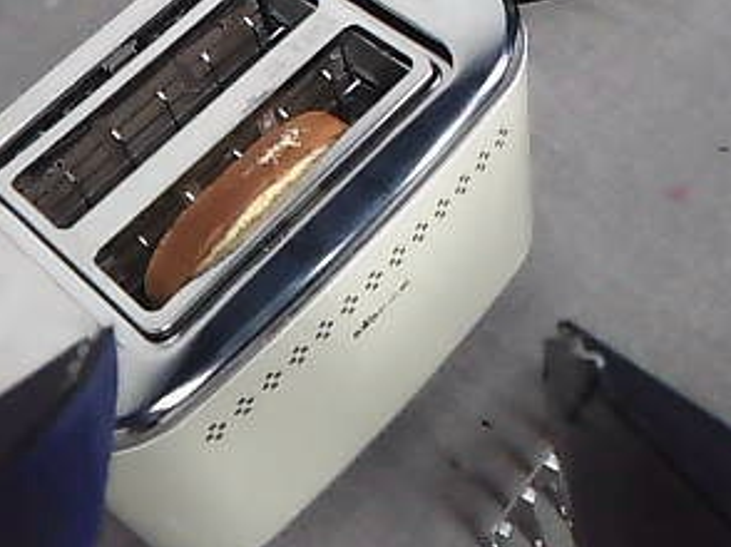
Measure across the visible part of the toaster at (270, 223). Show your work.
Physical span ≈ 21.3 cm
Edges: (88, 41), (425, 378)
Span in pixels = √((425 - 88)² + (378 - 41)²) = 477 px
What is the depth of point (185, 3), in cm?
48.1
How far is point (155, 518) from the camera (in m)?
0.447
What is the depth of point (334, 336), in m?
0.424
